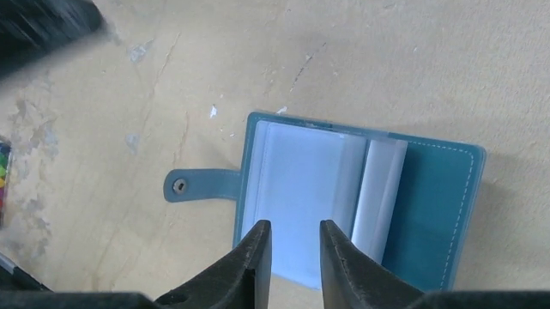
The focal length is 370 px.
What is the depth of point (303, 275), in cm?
23.8
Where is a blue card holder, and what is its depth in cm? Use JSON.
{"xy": [442, 165], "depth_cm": 17.3}
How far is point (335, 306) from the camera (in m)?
0.092
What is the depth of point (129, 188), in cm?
30.7
